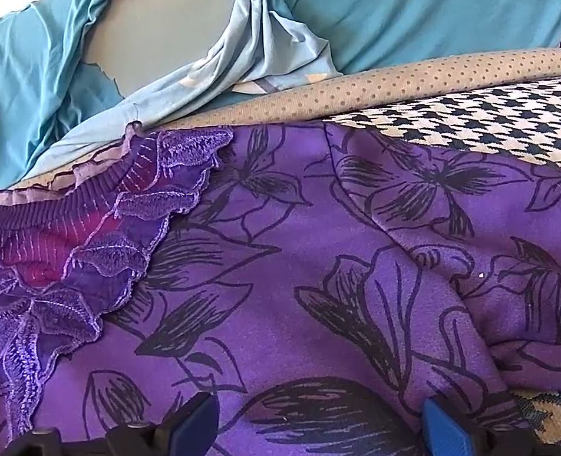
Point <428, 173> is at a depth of 242 millimetres.
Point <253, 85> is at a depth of 349 millimetres.
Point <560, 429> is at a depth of 131 millimetres.
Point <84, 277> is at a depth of 248 millimetres.
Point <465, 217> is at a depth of 214 millimetres.
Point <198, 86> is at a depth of 336 millimetres.
